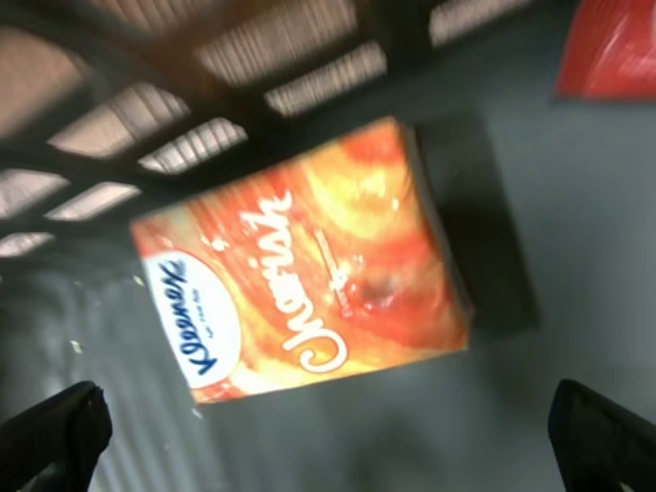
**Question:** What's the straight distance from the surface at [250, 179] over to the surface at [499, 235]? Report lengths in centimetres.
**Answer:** ~6.2 centimetres

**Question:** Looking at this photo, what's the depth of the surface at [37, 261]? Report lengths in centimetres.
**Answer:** ~14.8 centimetres

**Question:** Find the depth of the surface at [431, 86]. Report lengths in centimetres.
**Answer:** ~10.7 centimetres

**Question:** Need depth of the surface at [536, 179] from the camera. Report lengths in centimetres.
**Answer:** ~10.6 centimetres

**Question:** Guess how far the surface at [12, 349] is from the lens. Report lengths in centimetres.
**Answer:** ~16.4 centimetres

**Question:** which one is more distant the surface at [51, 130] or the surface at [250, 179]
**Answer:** The surface at [250, 179]

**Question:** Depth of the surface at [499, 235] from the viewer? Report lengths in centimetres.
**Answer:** ~11.0 centimetres

